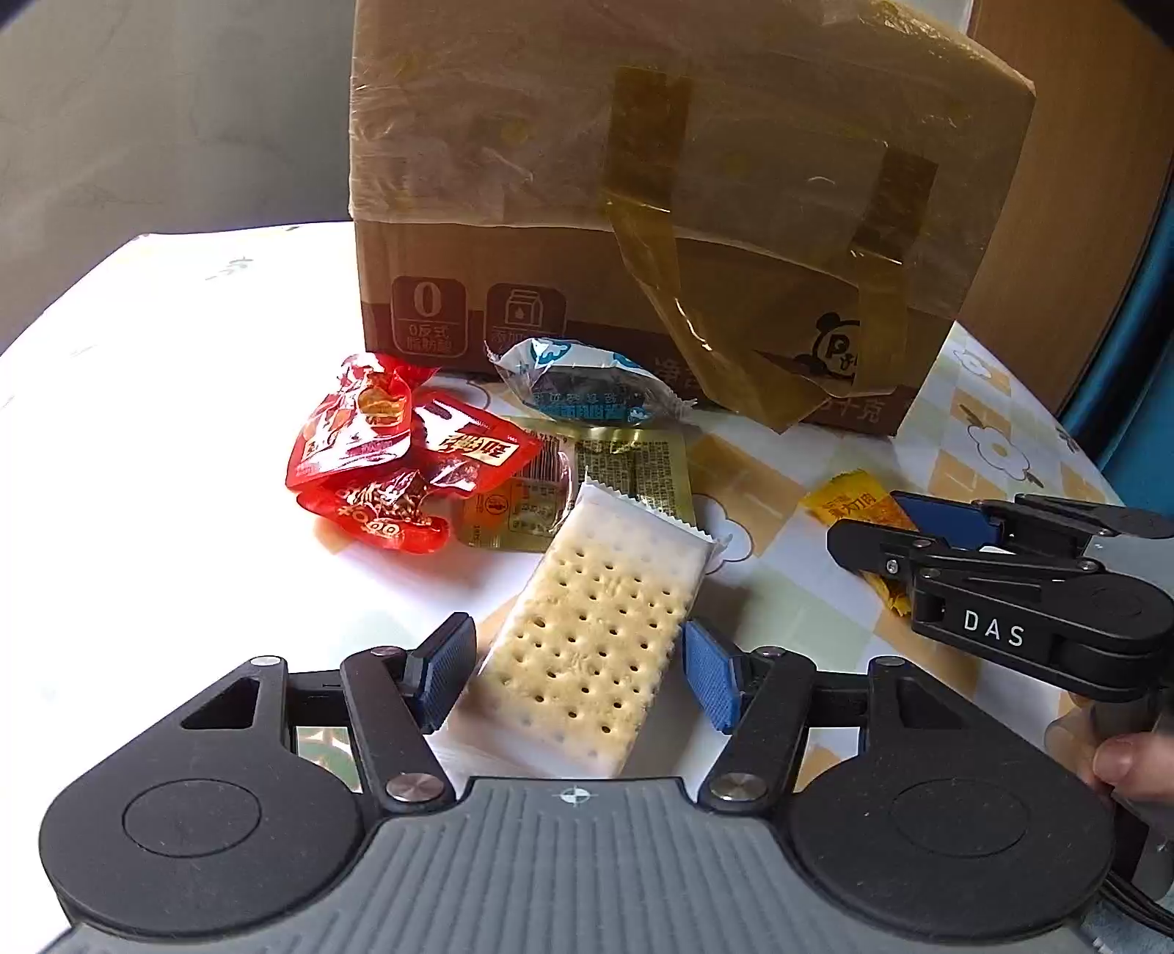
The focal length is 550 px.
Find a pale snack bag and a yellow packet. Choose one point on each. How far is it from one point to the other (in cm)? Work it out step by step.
Pale snack bag: pixel (560, 697), depth: about 13.2 cm
Yellow packet: pixel (853, 494), depth: about 22.3 cm
Offset in the image plane: about 13.6 cm
Depth offset = 22.3 - 13.2 = 9.1 cm
Straight-line distance = sqrt(offset in the image plane^2 + depth offset^2) = sqrt(13.6^2 + 9.1^2) = 16.4 cm
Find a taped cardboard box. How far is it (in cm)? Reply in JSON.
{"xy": [768, 203], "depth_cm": 18.9}
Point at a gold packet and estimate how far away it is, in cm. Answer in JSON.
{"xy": [637, 461], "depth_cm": 22.7}
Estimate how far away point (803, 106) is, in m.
0.157
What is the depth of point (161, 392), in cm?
22.9
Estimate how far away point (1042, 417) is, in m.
0.355
